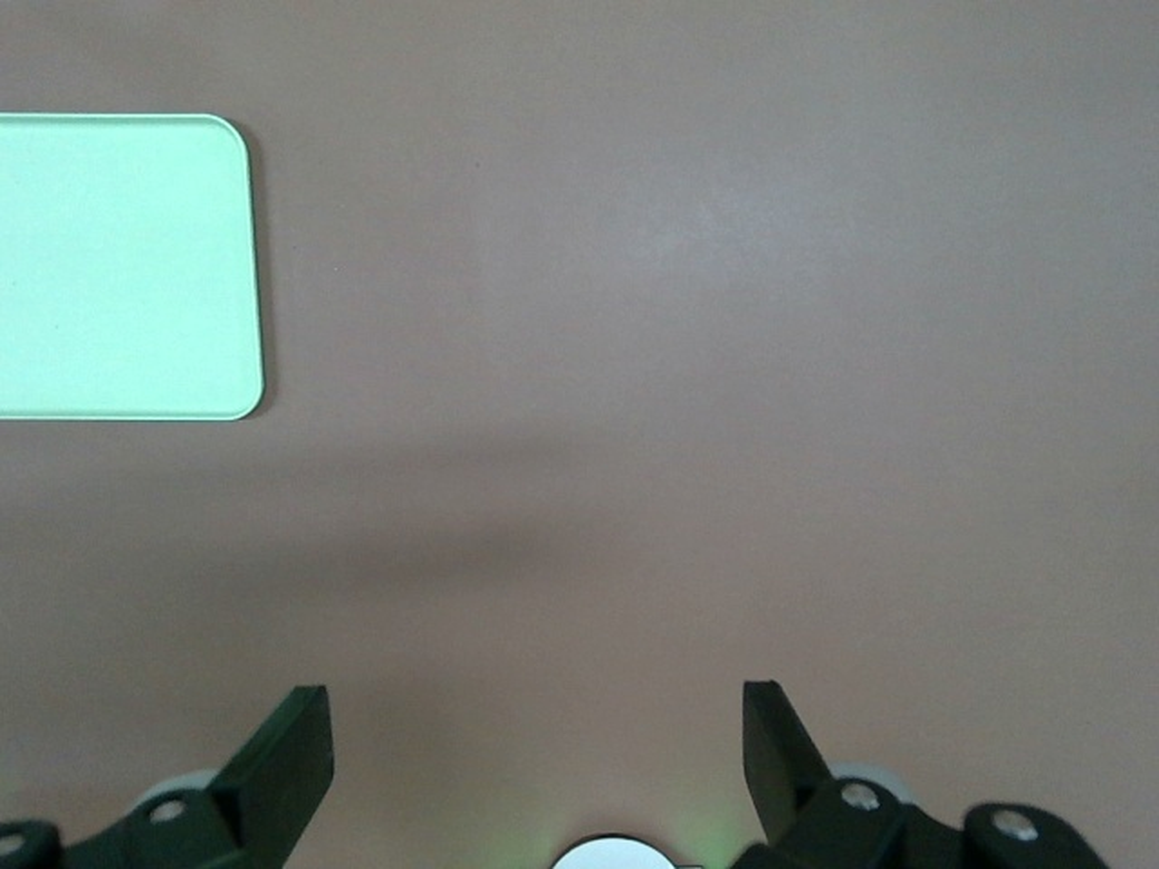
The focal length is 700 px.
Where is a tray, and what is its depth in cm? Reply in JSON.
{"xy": [127, 212], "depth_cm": 61.8}
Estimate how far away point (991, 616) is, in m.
0.66
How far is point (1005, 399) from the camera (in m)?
0.63
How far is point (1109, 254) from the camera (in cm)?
60.9
